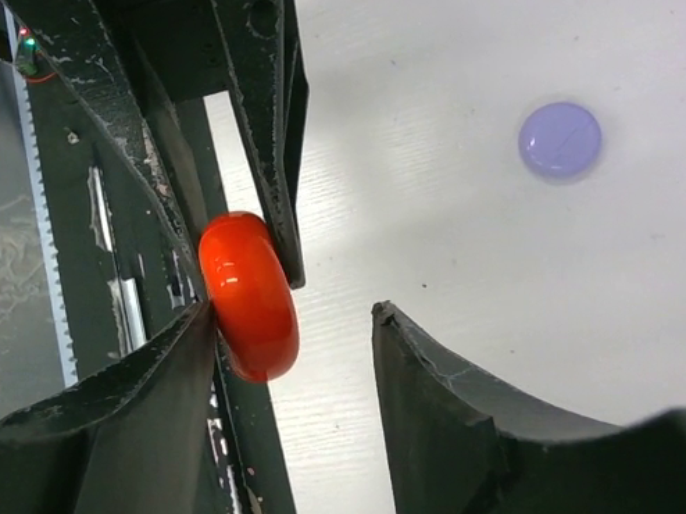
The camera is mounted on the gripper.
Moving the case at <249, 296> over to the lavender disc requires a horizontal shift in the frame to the right.
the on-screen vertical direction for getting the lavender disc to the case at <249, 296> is down
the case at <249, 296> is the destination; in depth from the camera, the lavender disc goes closer
